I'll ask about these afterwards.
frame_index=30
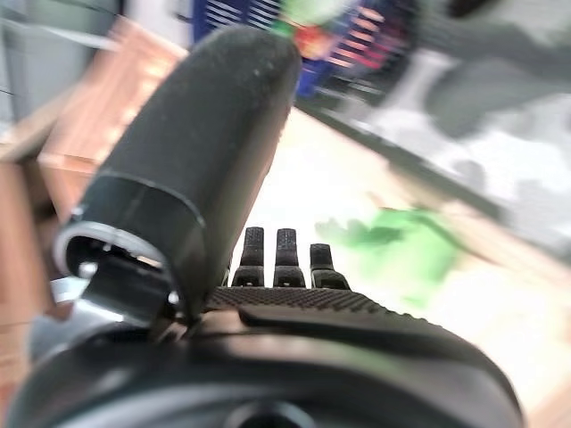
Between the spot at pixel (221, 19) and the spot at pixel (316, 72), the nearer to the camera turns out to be the spot at pixel (316, 72).
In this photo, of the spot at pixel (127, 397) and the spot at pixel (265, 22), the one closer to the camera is the spot at pixel (127, 397).
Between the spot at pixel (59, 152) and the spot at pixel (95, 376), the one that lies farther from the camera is the spot at pixel (59, 152).
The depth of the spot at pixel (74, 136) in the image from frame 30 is 629 millimetres.
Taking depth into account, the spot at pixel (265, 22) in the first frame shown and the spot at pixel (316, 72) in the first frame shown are 400 millimetres apart.
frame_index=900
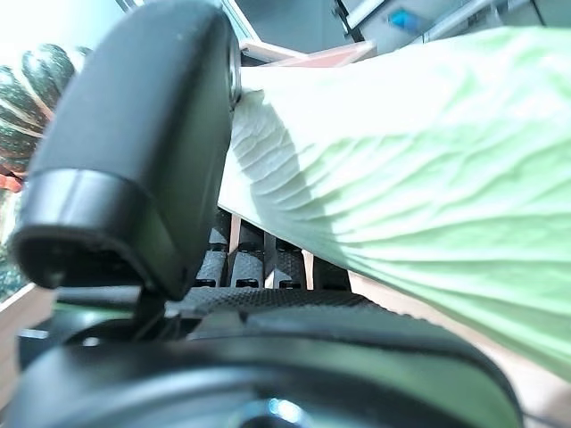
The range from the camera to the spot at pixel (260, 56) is 818 millimetres.
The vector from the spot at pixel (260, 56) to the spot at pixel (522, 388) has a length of 902 millimetres.
